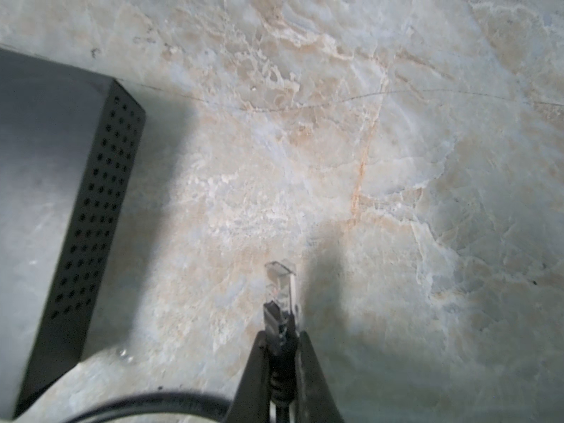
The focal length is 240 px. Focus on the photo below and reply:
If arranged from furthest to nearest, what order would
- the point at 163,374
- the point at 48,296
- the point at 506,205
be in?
1. the point at 506,205
2. the point at 163,374
3. the point at 48,296

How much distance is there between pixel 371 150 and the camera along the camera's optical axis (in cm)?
11.3

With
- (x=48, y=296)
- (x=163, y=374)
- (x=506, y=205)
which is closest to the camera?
(x=48, y=296)

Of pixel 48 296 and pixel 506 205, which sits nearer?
pixel 48 296

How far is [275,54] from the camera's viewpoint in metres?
0.113

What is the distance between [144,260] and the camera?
0.327 ft

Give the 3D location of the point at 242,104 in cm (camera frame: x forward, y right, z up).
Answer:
(10.9, -1.8, 4.7)

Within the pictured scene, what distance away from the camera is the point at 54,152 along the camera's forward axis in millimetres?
77

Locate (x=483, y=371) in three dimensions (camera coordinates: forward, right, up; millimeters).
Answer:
(110, 92, -69)

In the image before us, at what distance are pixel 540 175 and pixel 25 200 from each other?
218 mm

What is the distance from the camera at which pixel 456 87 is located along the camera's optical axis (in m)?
0.120

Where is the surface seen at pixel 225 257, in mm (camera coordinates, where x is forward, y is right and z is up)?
(103, -24, -18)

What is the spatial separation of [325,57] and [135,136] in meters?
0.094

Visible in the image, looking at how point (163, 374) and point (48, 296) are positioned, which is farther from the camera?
point (163, 374)

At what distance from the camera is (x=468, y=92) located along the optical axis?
4.76 inches

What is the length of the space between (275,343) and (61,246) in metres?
0.075

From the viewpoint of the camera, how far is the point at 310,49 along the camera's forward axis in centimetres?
11.5

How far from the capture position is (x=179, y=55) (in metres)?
0.108

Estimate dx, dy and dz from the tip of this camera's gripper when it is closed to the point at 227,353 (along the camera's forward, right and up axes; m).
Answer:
(0.005, -0.022, -0.006)

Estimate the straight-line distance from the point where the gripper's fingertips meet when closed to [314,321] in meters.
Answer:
0.018

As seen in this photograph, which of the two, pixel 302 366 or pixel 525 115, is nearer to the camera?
pixel 302 366

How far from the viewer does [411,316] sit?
109 millimetres

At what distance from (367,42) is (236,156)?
0.085m

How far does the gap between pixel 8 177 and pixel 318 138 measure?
0.369 ft

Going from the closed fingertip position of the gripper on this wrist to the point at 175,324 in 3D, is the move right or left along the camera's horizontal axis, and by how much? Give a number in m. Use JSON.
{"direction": "left", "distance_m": 0.043}

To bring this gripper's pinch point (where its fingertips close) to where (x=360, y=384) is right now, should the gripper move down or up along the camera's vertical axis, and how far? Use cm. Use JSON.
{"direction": "down", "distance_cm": 2.1}

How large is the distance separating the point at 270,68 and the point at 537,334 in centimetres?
17.3
